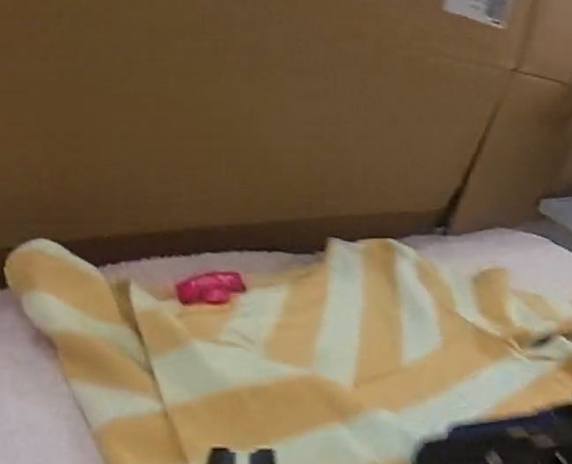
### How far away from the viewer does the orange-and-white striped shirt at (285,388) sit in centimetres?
About 28.5 cm.

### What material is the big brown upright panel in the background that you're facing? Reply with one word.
Cardboard

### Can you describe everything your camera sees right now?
A garment with wide yellow-orange and pale stripes lies spread on a light, fuzzy surface, with a small shiny pink item near its upper edge. Behind it stands a large brown cardboard panel with part of a white label at the top. Blurry dark parts, probably of my gripper, show along the bottom of the view.

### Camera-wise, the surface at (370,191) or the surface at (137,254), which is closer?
Looks like the surface at (137,254).

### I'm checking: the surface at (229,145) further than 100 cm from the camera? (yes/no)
No

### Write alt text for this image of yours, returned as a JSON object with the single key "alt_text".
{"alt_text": "A yellow-and-white striped garment on a pale fuzzy surface with a small shiny pink item, in front of brown cardboard."}

